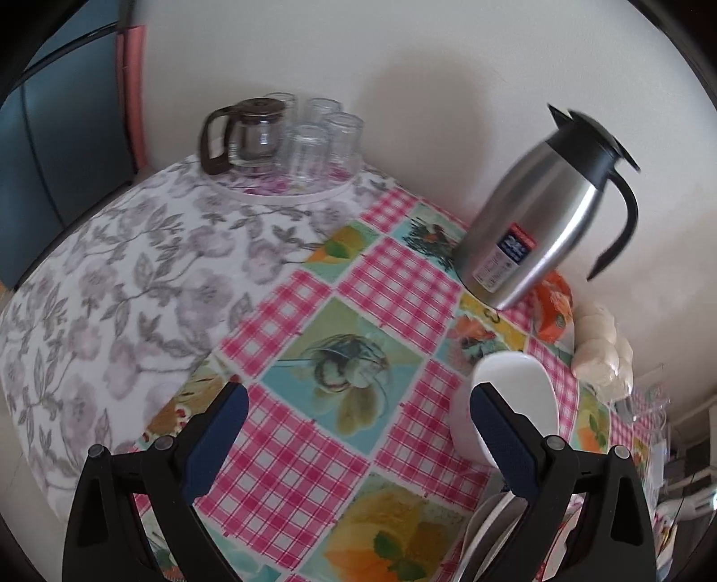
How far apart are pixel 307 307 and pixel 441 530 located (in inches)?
10.17

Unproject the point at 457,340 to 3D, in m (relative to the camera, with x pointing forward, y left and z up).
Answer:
(0.297, -0.114, -0.037)

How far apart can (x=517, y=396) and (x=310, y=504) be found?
0.231 m

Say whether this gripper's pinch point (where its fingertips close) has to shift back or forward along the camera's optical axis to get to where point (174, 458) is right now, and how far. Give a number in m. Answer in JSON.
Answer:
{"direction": "back", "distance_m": 0.073}

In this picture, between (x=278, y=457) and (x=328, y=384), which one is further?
(x=328, y=384)

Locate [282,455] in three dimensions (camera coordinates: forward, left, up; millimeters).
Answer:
(196, 62, -120)

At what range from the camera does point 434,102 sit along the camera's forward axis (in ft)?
1.115

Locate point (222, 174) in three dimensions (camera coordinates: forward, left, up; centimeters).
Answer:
(34.9, 20.5, 20.3)

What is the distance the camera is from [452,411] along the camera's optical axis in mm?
235

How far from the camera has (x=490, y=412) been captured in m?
0.090

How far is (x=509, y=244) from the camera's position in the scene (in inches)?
10.72

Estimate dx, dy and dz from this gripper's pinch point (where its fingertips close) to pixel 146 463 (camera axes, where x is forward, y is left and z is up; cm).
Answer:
(-7.9, 5.9, -0.9)

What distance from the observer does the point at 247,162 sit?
1.152ft

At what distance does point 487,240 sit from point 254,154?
352mm

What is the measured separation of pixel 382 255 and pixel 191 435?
0.979 ft

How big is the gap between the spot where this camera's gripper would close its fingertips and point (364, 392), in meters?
0.121

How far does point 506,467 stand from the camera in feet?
0.238

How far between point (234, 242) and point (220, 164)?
0.155 m

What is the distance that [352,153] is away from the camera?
0.393 metres

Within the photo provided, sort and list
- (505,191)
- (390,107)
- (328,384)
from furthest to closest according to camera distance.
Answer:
(390,107), (505,191), (328,384)

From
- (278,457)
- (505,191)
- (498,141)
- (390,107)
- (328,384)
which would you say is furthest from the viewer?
(390,107)

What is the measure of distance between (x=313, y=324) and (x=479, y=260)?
0.706 ft

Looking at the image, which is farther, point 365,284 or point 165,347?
point 365,284

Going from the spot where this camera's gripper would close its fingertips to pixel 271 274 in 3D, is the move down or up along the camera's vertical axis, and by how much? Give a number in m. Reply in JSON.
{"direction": "up", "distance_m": 0.071}

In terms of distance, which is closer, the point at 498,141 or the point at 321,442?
the point at 321,442

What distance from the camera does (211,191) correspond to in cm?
33.6

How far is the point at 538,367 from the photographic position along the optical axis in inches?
8.94
